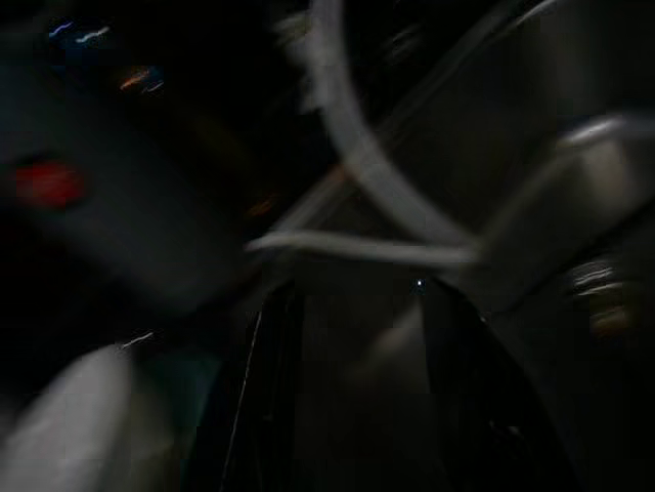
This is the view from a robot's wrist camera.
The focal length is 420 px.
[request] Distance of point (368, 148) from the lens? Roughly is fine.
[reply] 12 inches
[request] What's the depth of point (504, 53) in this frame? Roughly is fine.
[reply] 17 inches
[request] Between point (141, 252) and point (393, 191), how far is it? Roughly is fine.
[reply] 8 inches
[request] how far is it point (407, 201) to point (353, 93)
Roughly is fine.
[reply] 3 inches
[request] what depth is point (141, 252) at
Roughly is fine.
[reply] 12 inches
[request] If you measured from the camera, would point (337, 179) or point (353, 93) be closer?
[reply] point (353, 93)
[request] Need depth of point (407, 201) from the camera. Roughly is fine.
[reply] 12 inches
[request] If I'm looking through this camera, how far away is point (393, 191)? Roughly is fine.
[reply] 12 inches
